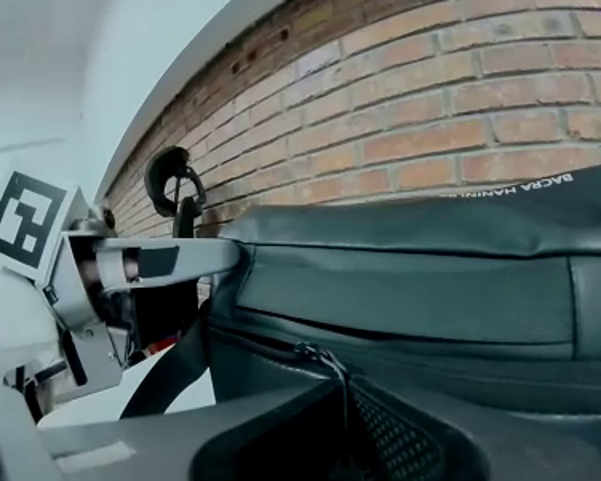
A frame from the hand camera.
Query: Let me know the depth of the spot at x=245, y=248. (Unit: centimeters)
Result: 19.8
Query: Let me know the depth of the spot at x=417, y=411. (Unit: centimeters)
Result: 6.5
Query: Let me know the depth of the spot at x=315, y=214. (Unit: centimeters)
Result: 17.2
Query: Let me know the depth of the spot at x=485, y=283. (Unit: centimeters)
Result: 7.8
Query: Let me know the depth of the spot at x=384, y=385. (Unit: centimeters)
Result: 8.6
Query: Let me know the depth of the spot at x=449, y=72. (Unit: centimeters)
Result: 31.1
